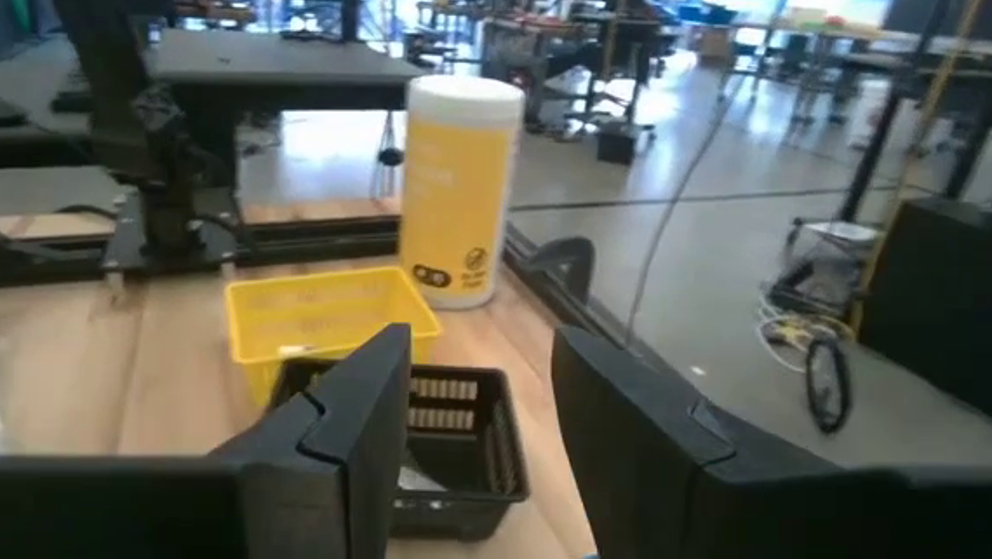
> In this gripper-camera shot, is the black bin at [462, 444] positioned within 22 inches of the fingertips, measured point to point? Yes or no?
yes
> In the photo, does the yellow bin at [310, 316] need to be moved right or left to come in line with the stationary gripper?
right
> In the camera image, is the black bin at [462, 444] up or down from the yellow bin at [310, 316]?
down
